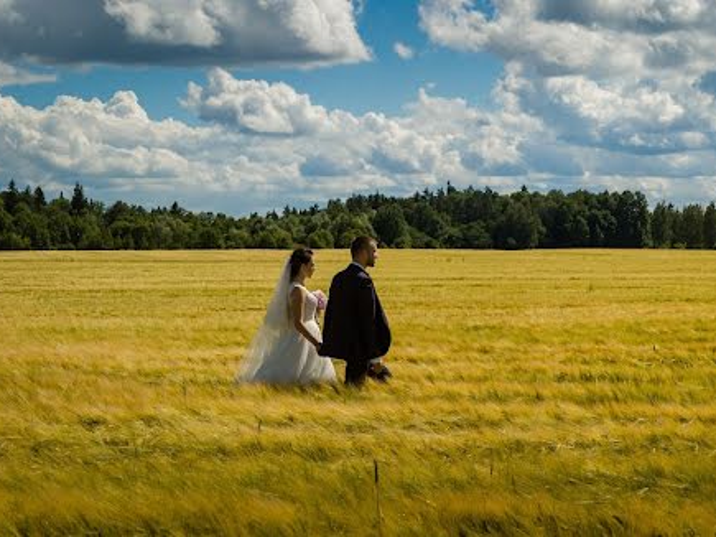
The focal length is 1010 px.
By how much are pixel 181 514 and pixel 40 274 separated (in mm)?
60348

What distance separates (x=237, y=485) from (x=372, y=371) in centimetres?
681

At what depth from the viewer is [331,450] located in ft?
29.4

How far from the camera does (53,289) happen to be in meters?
46.9

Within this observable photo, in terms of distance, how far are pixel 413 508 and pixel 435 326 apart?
19109 millimetres

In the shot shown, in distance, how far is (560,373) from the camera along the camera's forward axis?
1513 centimetres

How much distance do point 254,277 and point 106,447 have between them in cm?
4851

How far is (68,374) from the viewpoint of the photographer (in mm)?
15442

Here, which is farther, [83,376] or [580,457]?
[83,376]

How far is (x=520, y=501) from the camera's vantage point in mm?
6235

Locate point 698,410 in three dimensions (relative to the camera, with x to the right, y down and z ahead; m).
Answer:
(3.74, 1.57, 10.72)

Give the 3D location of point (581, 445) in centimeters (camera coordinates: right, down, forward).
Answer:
(201, 160, 892)

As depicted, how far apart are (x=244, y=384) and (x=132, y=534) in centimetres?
780

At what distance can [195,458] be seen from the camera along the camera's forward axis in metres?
8.76

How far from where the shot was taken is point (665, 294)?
40421mm

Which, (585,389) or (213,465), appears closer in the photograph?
(213,465)

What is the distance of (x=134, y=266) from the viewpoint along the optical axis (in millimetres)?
78779

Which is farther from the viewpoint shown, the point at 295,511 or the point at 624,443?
the point at 624,443

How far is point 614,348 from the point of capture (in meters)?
19.2

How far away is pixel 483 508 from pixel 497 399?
6.61 metres

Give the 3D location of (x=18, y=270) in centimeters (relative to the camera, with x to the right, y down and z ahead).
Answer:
(-2170, 16, 6944)

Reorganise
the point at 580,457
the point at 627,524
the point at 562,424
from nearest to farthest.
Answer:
the point at 627,524 → the point at 580,457 → the point at 562,424

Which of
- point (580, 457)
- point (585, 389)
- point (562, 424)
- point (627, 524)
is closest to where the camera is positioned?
point (627, 524)
